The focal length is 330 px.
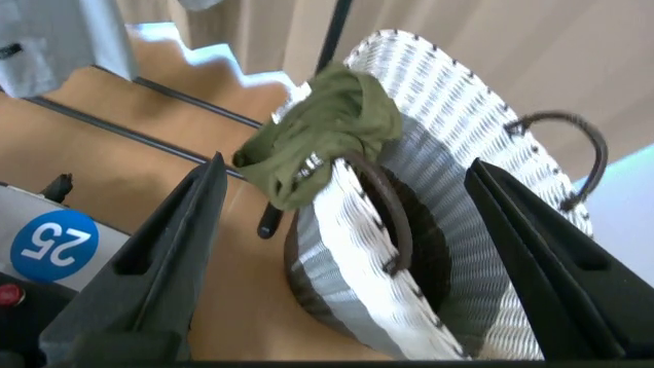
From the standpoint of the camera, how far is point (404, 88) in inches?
23.55

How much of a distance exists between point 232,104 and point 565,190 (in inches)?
27.46

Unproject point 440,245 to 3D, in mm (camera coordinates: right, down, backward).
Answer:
(240, 129, -705)

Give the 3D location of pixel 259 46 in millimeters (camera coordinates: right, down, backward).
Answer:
(-163, -334, -813)

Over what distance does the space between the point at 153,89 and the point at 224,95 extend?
163 millimetres

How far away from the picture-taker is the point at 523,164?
1.645 feet

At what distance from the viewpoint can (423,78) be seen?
0.57 meters

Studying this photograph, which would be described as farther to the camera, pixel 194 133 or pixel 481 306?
pixel 194 133

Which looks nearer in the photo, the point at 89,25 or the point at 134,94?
the point at 89,25

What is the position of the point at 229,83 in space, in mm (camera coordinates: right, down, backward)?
(-244, -253, -842)

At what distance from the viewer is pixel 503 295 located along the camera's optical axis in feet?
1.70

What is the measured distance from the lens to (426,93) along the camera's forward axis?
58.5cm

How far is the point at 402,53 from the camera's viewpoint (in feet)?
1.80

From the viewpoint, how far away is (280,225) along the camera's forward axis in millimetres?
742

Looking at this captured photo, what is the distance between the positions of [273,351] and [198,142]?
48.0 cm

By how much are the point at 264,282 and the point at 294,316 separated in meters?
0.09

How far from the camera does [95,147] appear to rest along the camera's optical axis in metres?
0.71

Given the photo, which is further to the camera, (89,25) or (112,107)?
(112,107)

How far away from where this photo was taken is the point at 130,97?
768 millimetres

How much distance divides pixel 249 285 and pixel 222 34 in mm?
625

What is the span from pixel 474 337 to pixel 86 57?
79.3 centimetres
